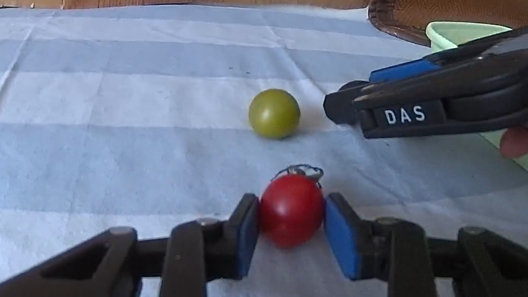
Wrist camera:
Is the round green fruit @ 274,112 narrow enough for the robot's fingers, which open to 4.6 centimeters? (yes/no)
yes
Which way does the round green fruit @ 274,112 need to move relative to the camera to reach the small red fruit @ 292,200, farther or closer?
closer
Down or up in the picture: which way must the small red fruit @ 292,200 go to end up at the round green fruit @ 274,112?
up
